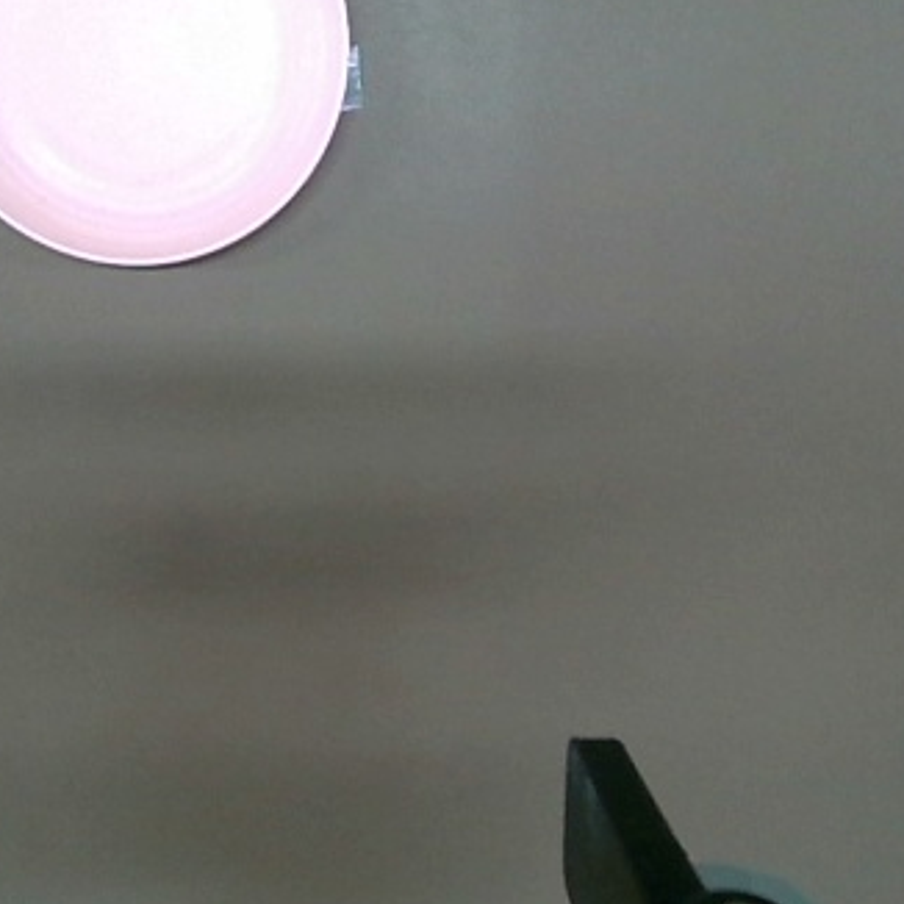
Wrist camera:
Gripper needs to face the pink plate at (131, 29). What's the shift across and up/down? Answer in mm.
left 80 and up 184
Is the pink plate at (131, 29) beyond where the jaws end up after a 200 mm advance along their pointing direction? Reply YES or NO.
YES.
